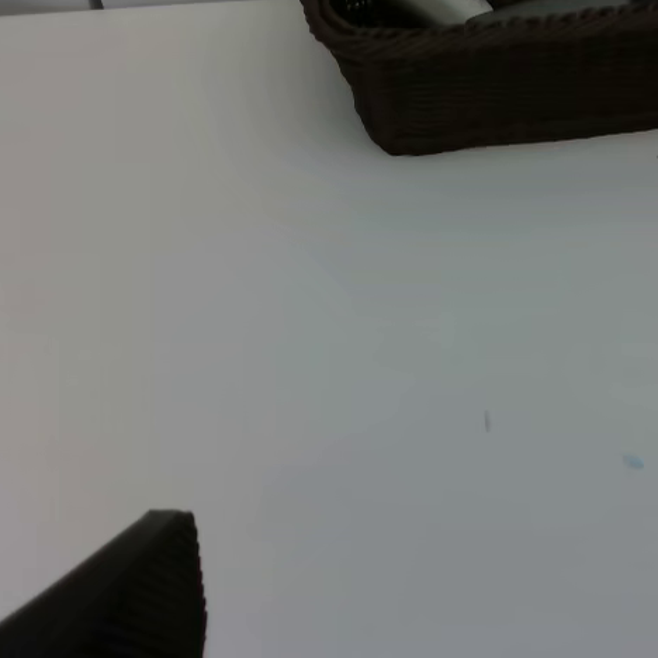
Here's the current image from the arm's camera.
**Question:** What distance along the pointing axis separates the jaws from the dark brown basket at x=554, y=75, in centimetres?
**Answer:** The along-axis distance from the fingertips to the dark brown basket at x=554, y=75 works out to 41.4 centimetres.

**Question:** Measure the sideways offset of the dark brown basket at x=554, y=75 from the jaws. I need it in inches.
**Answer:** The off-center distance of the dark brown basket at x=554, y=75 from the gripper centerline is 2.4 inches to the right.

